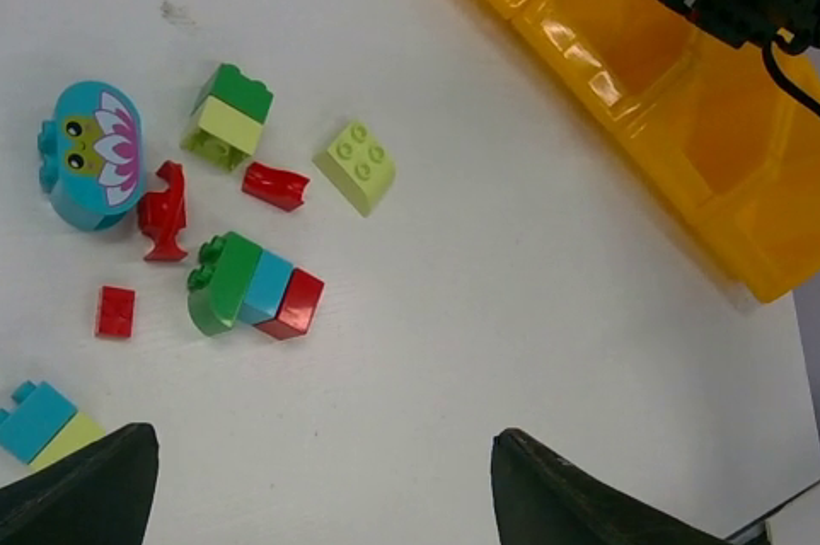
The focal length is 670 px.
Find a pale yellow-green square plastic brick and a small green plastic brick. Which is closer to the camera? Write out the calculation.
Pale yellow-green square plastic brick: at (224, 137), depth ≈ 33.6 cm
Small green plastic brick: at (353, 162), depth ≈ 39.1 cm
Depths: 33.6 < 39.1
Answer: pale yellow-green square plastic brick
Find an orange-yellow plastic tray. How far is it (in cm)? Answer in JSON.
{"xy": [747, 166], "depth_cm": 53.5}
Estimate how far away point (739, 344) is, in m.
0.624
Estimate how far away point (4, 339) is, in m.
0.305
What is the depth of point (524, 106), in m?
0.496
